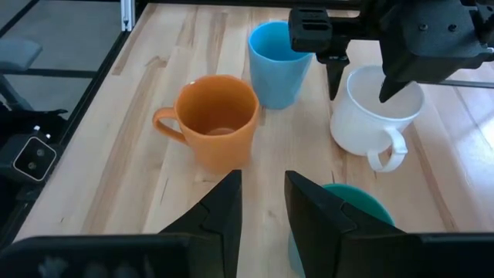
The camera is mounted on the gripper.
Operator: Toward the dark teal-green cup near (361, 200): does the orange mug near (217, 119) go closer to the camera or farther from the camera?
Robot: closer
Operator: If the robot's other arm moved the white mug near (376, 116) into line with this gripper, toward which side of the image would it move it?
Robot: left
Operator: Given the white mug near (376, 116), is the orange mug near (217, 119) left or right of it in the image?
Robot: left
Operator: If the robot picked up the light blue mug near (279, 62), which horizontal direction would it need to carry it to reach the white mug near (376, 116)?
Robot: right
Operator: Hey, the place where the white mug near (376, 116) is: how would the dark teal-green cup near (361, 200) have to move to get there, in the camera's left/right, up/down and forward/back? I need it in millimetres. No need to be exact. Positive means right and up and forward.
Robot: [36, 73, 46]
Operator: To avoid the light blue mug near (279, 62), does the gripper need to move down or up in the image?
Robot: down
